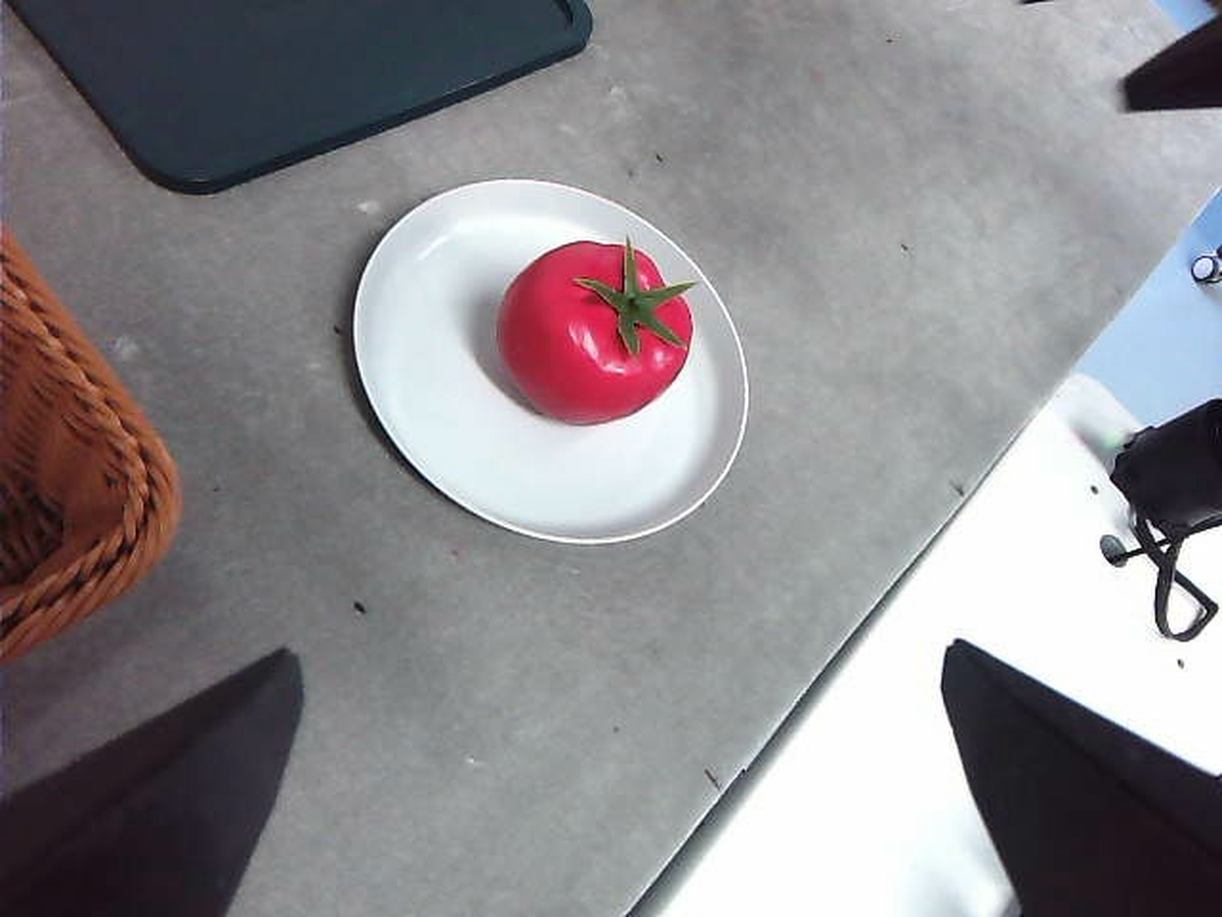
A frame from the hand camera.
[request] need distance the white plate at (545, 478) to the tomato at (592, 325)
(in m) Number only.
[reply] 0.072
